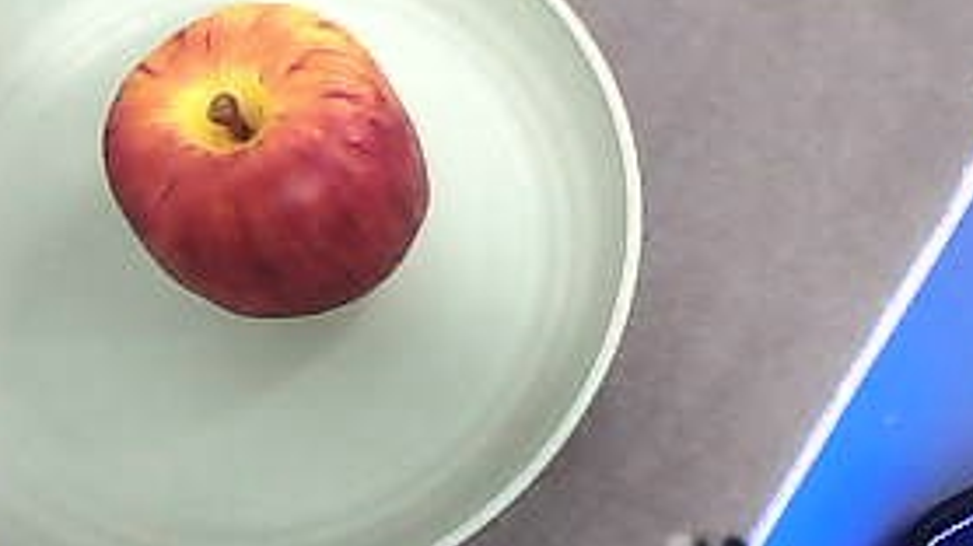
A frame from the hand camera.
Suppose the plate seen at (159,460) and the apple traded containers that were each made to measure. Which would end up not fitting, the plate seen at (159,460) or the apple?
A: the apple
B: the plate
B: the plate
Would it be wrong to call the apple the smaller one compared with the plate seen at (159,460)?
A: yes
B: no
B: no
